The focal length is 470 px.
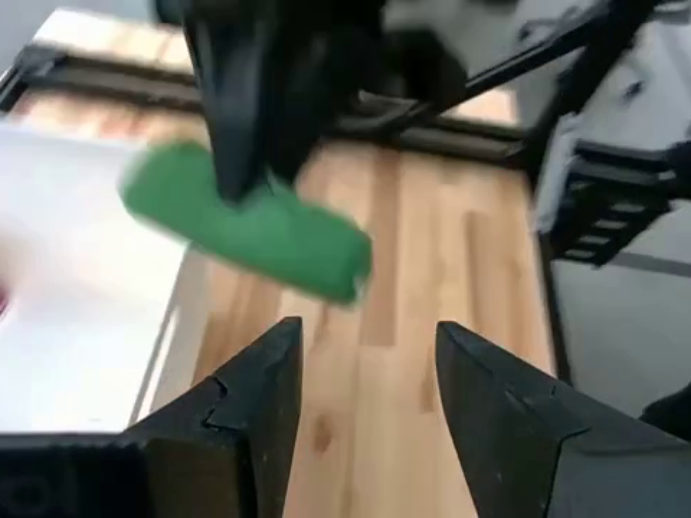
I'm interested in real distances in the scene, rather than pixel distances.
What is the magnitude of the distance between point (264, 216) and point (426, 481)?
0.373 meters

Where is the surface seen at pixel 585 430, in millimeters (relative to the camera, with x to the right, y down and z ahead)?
(31, 22, 60)

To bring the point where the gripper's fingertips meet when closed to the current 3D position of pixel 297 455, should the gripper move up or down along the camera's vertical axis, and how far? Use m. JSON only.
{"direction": "down", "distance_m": 0.167}

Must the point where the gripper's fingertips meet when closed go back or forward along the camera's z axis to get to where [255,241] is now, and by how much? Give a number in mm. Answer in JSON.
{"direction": "forward", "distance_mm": 62}

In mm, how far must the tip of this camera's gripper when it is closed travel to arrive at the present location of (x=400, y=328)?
428

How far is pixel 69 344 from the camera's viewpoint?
0.460 meters

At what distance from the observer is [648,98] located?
2.458 metres

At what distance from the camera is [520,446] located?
7.2 cm

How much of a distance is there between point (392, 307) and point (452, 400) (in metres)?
0.446

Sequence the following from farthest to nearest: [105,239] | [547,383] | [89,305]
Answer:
[89,305] → [105,239] → [547,383]

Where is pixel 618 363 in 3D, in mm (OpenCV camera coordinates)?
(927, 355, 1596)

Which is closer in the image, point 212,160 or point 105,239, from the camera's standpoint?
point 212,160

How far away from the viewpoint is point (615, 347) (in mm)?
1633

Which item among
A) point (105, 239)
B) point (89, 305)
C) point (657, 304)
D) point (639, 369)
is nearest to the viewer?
point (105, 239)

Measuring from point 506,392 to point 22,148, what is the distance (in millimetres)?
388

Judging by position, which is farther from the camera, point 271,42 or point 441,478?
point 441,478

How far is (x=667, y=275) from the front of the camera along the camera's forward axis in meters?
1.878

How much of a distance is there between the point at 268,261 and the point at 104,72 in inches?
25.64

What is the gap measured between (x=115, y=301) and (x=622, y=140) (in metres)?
2.427

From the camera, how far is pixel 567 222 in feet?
2.506

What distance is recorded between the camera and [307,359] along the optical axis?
0.493 metres

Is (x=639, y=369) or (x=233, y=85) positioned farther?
(x=639, y=369)

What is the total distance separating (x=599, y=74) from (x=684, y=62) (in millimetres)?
2846

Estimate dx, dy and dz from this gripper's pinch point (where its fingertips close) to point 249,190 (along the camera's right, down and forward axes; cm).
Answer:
(-4.2, -4.5, 6.0)

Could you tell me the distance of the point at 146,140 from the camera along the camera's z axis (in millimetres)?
622

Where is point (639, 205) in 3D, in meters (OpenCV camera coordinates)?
(0.451, -0.083, 0.722)

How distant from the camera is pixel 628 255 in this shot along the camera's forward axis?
1.913 meters
